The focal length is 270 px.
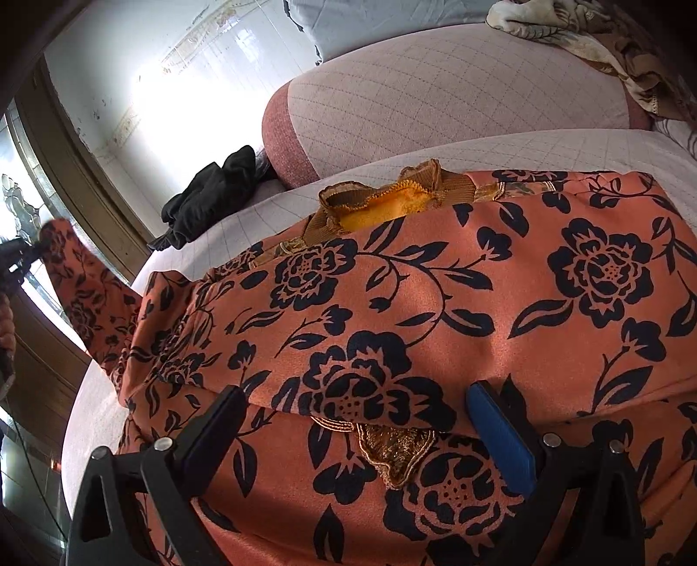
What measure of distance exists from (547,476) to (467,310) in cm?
8.6

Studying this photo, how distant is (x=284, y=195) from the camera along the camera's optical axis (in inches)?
15.84

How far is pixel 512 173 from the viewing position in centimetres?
16.9

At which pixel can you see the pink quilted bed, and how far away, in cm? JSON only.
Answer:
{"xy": [436, 87], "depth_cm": 28.0}

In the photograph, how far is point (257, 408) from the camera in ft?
0.438

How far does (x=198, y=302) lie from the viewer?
0.808 feet

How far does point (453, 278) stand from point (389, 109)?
1.086 ft

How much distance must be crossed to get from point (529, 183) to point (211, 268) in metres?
0.330

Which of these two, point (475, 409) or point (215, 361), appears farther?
point (215, 361)

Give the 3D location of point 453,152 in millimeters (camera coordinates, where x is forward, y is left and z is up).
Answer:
(266, -118, 180)

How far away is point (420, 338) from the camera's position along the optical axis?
122 millimetres

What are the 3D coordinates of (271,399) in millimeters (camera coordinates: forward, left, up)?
(132, 44, -51)

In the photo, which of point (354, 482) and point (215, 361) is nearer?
point (354, 482)

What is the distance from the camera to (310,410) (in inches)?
4.69

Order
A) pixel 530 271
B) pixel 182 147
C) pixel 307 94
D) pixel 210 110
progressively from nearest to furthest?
pixel 530 271
pixel 307 94
pixel 210 110
pixel 182 147

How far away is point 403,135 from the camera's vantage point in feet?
1.105

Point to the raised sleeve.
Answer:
(65, 261)

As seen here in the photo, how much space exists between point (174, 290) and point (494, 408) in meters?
0.322

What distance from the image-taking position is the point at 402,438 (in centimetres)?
9.9
